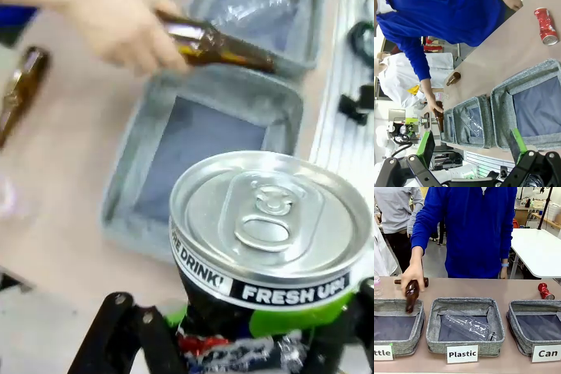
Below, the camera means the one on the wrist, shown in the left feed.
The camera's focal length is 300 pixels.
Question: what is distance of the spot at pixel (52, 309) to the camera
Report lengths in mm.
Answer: Around 1244 mm

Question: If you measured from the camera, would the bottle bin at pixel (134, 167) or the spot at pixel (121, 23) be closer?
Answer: The spot at pixel (121, 23)

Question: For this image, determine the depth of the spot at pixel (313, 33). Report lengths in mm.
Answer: Around 438 mm

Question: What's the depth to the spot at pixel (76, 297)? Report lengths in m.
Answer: Around 0.421 m

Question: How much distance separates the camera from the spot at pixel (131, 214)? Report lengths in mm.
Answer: Around 430 mm

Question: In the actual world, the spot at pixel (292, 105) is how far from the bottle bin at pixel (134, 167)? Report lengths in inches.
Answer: Around 10.2 in

